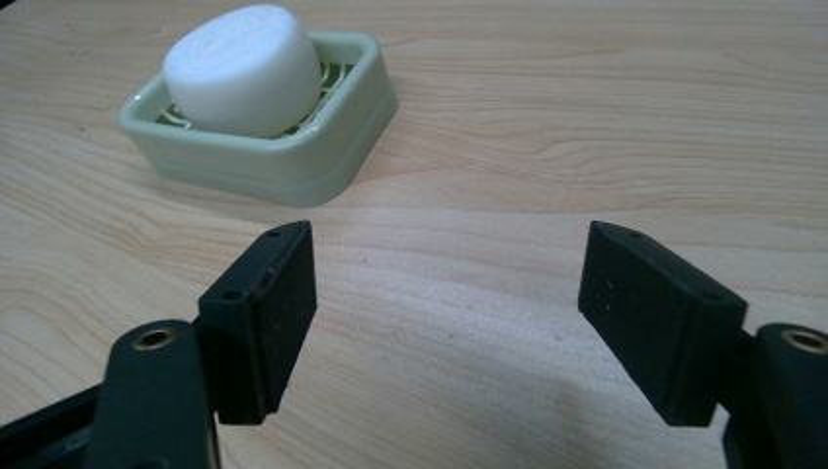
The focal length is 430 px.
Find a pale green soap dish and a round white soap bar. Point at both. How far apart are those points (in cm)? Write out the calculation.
Pale green soap dish: pixel (293, 169), depth ≈ 17.1 cm
Round white soap bar: pixel (243, 77), depth ≈ 17.1 cm
Difference across the image ≈ 4.2 cm
Depth difference = 17.1 - 17.1 = 0.0 cm
Total distance = √(difference across the image² + depth difference²) = √(4.2² + 0.0²) = 4.2 cm
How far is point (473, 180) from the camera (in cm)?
17.8
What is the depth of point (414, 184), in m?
0.184
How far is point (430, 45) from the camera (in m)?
0.246
